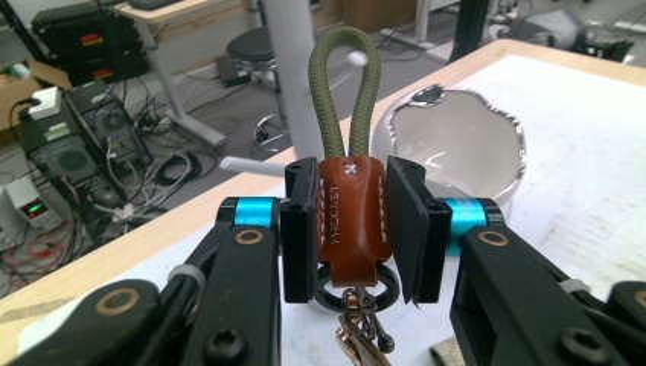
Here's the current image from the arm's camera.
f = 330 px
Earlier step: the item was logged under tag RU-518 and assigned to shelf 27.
What's the distance from my viewpoint to the white bowl located at x=459, y=148? (in cm)
34.0 cm
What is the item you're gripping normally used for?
Holding keys together
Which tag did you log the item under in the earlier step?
RU-518
What distance is the spot at x=588, y=301 from the camera at? (in cm)
6.1 cm
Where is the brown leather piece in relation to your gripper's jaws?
Between the two jaws
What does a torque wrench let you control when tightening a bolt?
How much torque is applied
depth from camera for the spot at x=434, y=51
(in cm)
222.0 cm
Any idea how far the keychain located at x=351, y=208 is from the spot at x=596, y=195? (in cm)
37.0 cm
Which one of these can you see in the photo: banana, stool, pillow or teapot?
Stool
